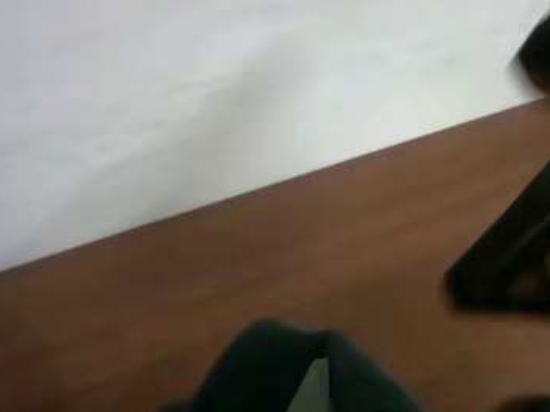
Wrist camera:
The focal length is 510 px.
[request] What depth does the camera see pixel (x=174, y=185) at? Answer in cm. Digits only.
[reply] 52.1
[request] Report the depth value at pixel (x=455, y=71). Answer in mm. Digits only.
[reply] 522
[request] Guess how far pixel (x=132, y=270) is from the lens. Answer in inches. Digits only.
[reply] 20.1
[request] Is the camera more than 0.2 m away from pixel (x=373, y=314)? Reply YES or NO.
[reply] YES.
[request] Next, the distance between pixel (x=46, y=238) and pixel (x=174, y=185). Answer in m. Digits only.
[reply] 0.130
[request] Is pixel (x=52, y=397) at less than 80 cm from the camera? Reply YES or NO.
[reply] YES.
